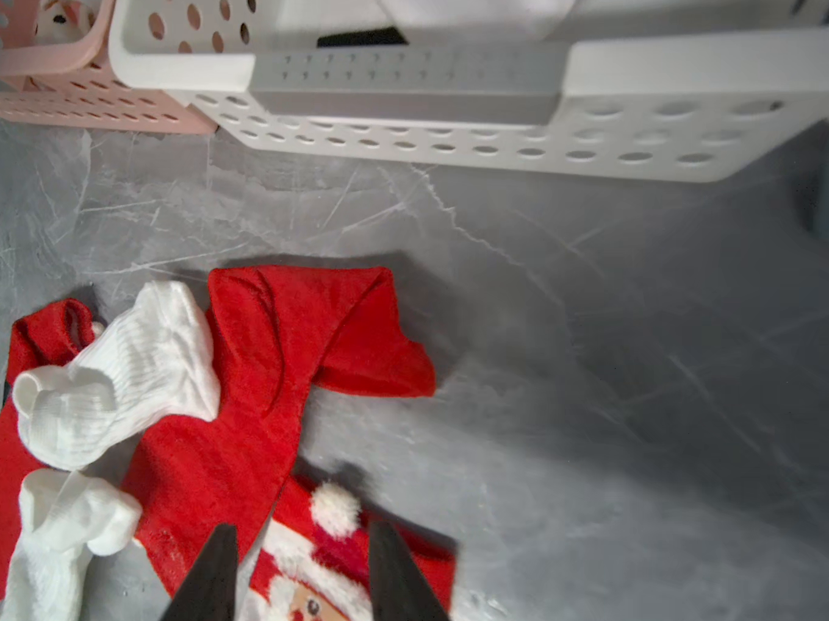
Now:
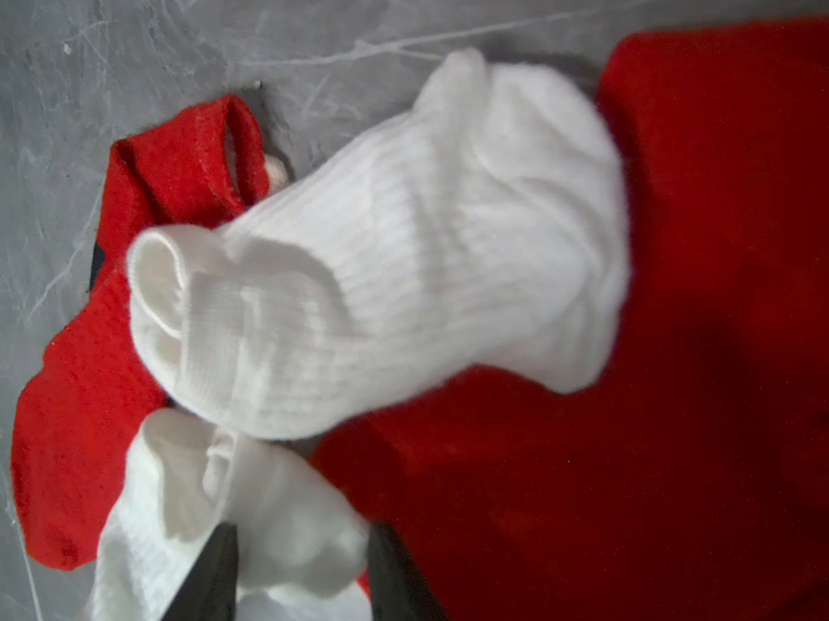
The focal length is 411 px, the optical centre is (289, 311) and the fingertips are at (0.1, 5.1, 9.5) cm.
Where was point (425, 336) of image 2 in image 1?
[131, 404]
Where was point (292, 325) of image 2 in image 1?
[85, 408]
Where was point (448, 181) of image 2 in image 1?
[149, 335]
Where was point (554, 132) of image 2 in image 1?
[184, 312]
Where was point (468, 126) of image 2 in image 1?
[160, 309]
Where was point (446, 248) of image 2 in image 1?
[146, 365]
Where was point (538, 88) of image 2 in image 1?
[181, 292]
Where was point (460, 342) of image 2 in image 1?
[144, 404]
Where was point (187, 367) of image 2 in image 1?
[32, 436]
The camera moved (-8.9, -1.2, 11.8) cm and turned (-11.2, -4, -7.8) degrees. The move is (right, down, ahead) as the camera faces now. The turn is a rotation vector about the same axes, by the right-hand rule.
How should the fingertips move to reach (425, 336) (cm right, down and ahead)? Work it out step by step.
Same point in image 1: (131, 404)
Lens distortion: small
With the camera's turn undone = (131, 404) rotated by (11.2, 4, 7.8) degrees = (161, 302)
Shift in x = 161 - 425 = -264 px
Pixels from centre = 161 - 289 = -128 px
Depth = (focal length * move right - pixels from centre * move ahead) / shift = (411 * (-8.9) - (-128) * 11.8) / (-264) = (-3657.9 - (-1510.4)) / (-264) = -2147.5 / (-264) = 8.1 cm
Right of the camera = (x - centre x) * depth / focal length = (425 - 289) * 8.1 / 411 = 2.7 cm
Down from the camera = (y - centre y) * depth / focal length = (336 - 311) * 8.1 / 411 = 0.5 cm
From the fingertips = (right, down, depth) - fingertips = (2.7, 0.5, 8.1) - (0.1, 5.1, 9.5) = (2.6, -4.6, -1.4) cm
Between the fingers? no
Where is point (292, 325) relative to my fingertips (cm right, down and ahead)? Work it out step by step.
Same point in image 1: (85, 408)
Lens distortion: small
With the camera's turn undone = (85, 408) rotated by (11.2, 4, 7.8) degrees = (118, 299)
Shift in x = 118 - 292 = -174 px
Pixels from centre = 118 - 289 = -171 px
Depth = (focal length * move right - pixels from centre * move ahead) / shift = (411 * (-8.9) - (-171) * 11.8) / (-174) = (-3657.9 - (-2017.8)) / (-174) = -1640.1 / (-174) = 9.4 cm
Right of the camera = (x - centre x) * depth / focal length = (292 - 289) * 9.4 / 411 = 0.1 cm
Down from the camera = (y - centre y) * depth / focal length = (325 - 311) * 9.4 / 411 = 0.3 cm
From the fingertips = (right, down, depth) - fingertips = (0.1, 0.3, 9.4) - (0.1, 5.1, 9.5) = (0.0, -4.8, -0.1) cm
Between the fingers? no
